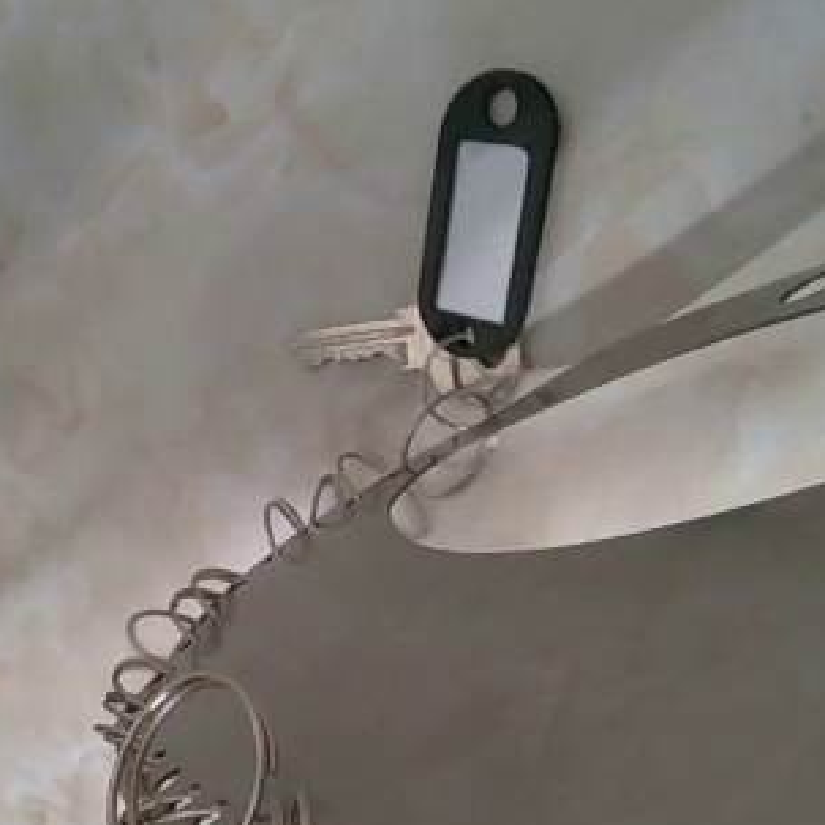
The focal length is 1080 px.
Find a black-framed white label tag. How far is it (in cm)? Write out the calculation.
Position in the image: (502, 118)
Endpoints: (461, 354), (511, 72)
Apparent size = sqrt((511 - 461)^2 + (354 - 72)^2) = 286 px
Physical size: about 4.9 cm
Depth = focal length * physical size / apparent size = 1080 * 4.9 / 286 = 18.5 cm
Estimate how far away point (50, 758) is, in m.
0.335
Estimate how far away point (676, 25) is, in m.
0.162
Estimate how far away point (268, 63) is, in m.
0.206
